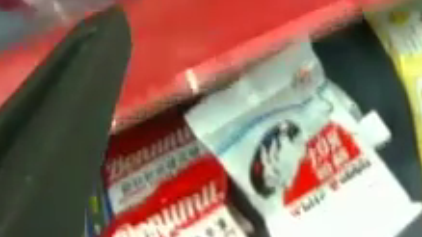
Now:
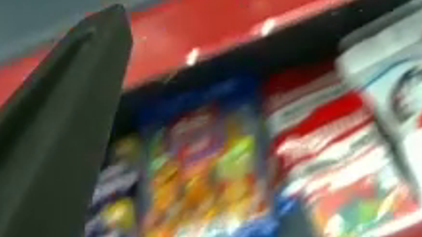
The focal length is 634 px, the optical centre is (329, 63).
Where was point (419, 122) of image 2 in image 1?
[286, 196]
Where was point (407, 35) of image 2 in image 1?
[272, 81]
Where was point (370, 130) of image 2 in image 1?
[225, 212]
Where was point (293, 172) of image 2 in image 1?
out of view
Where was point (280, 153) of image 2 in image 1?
out of view
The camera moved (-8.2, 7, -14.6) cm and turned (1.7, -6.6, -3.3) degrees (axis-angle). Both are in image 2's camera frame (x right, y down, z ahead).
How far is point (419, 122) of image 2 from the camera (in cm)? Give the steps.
Same point in image 1: (286, 196)
Lens distortion: small
Corrected for the turn = (286, 196) rotated by (-1.7, 6.6, 3.3) degrees = (351, 215)
Shift in y = 215 − 122 = 93 px
Pixels from centre = 215 − 63 = 152 px
Depth = (focal length × move down − pixels from centre × move ahead) / shift = (634 × 7 − 152 × (-14.6)) / 93 = (4438 − (-2219.2)) / 93 = 6657.2 / 93 = 71.6 cm
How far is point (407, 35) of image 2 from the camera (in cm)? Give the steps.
Same point in image 1: (272, 81)
Lens distortion: small
Corrected for the turn = (272, 81) rotated by (-1.7, 6.6, 3.3) degrees = (344, 99)
Shift in y = 99 − 35 = 64 px
Pixels from centre = 99 − 63 = 36 px
Depth = (focal length × move down − pixels from centre × move ahead) / shift = (634 × 7 − 36 × (-14.6)) / 64 = (4438 − (-525.6)) / 64 = 4963.6 / 64 = 77.6 cm
